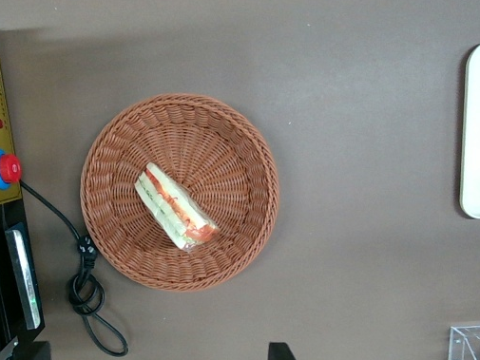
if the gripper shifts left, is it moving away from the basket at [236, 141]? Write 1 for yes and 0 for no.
1
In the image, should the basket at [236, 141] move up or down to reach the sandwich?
down
